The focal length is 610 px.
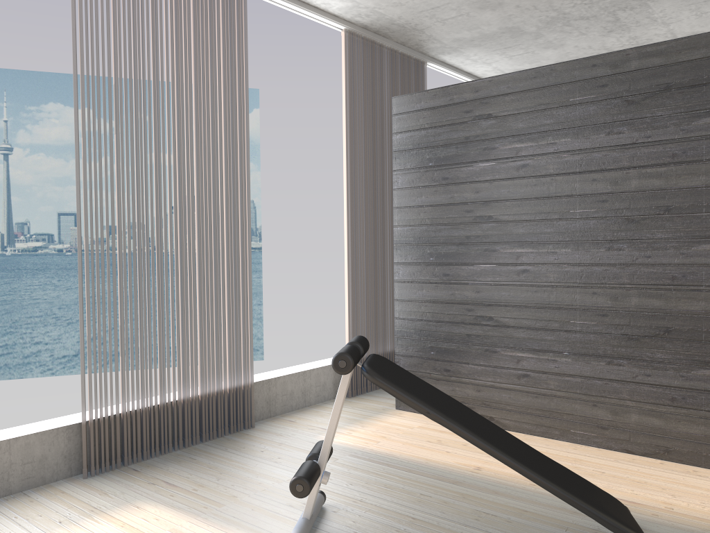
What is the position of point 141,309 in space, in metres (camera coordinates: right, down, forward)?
(-1.13, 0.23, 3.25)

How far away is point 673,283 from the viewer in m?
3.12

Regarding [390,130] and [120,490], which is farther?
[390,130]

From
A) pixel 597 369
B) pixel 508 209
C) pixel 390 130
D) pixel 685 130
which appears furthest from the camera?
pixel 390 130

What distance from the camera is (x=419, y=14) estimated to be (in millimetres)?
4365

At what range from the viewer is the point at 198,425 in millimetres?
3538

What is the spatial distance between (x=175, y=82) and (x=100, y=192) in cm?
81

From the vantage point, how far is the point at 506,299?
12.2 ft

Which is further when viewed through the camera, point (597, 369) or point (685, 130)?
point (597, 369)

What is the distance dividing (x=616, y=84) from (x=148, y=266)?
8.77 ft

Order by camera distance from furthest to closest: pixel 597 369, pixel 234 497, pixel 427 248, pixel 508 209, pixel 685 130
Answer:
1. pixel 427 248
2. pixel 508 209
3. pixel 597 369
4. pixel 685 130
5. pixel 234 497

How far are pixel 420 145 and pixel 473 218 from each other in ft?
2.06

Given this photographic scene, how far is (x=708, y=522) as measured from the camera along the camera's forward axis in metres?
2.46

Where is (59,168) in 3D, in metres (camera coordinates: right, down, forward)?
(-14.35, -4.76, 29.83)

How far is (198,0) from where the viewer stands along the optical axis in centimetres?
352

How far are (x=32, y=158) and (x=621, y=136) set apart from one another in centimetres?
3144

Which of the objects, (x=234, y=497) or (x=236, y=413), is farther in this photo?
(x=236, y=413)

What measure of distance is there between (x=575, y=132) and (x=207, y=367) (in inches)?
98.1

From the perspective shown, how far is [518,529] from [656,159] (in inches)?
77.4

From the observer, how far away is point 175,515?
2.59 metres

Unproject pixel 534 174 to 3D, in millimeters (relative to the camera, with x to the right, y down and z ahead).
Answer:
(1040, -533, 3569)

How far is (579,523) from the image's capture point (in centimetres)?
247

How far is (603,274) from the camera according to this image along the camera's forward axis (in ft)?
11.0
